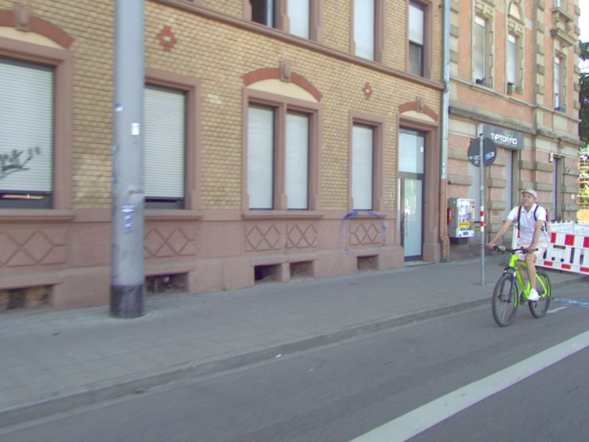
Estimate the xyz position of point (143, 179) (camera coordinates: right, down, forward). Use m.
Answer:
(-1.99, -0.52, 6.70)

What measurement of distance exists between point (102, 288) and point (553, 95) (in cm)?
1789

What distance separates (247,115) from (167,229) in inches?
104

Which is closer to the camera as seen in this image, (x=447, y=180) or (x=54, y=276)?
(x=54, y=276)

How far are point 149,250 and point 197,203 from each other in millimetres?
1144

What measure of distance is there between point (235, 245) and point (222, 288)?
2.56 ft

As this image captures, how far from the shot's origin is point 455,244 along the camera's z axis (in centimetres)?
1488

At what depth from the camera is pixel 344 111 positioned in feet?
37.0

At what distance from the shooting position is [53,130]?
6908 millimetres

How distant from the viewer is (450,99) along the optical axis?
14417 mm

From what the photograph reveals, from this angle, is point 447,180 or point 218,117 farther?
point 447,180

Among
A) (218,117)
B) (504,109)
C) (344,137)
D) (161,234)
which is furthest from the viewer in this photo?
(504,109)

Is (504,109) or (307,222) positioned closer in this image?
(307,222)

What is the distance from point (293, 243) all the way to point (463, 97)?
7.74m

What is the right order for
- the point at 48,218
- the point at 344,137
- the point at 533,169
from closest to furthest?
the point at 48,218 < the point at 344,137 < the point at 533,169

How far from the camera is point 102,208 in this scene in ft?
23.9

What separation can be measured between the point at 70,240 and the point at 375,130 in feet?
25.0

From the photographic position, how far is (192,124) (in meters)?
8.42

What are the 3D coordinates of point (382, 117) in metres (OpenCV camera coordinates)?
(2.01, -2.29, 12.21)

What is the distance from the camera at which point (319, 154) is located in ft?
35.0

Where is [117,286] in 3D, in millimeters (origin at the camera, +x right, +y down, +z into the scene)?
(-2285, 814, 6562)

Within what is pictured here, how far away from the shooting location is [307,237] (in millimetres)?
10452

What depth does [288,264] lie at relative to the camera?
9.97m
